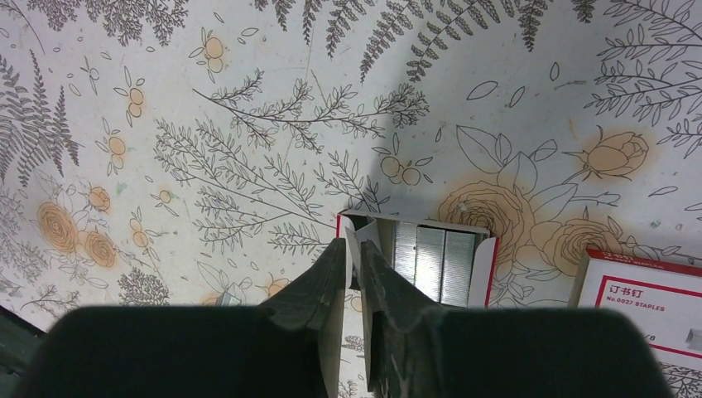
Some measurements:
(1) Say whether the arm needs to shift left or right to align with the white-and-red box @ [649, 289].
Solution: right
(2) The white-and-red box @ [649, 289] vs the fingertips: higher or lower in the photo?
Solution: lower
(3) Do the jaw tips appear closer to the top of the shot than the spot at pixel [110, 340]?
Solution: yes
